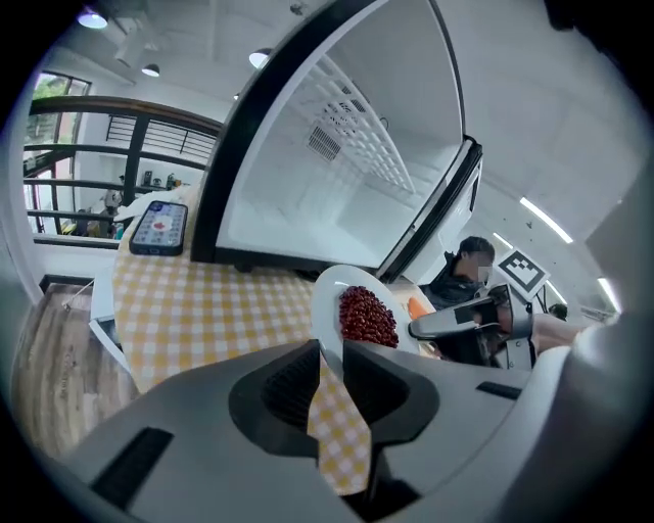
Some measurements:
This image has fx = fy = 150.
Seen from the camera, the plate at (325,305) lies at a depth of 0.13 metres.
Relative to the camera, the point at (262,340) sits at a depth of 0.14 metres.
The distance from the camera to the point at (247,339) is 0.14 metres.
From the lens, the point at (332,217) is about 0.48 metres away.
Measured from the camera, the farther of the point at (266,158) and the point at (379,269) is the point at (379,269).
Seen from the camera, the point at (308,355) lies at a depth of 0.09 metres.
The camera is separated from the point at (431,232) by 0.35 metres.
